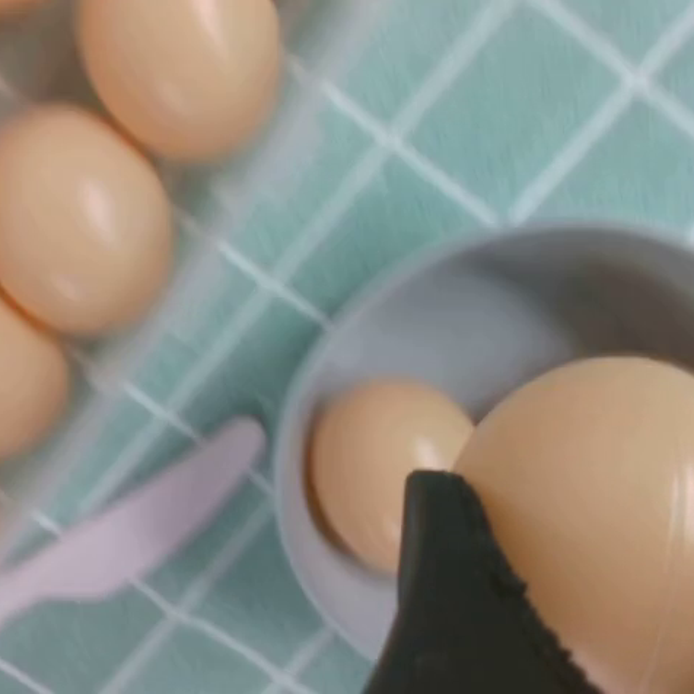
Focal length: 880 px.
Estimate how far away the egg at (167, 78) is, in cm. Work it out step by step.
Actual span: about 4.2 cm
Edge pixels: (91, 78), (277, 78)
Span in pixels = 277 - 91 = 186 px
Depth = focal length * actual span / span in pixels = 880 * 4.2 / 186 = 19.9 cm
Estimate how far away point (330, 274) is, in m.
0.25
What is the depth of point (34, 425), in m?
0.21
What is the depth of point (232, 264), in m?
0.25
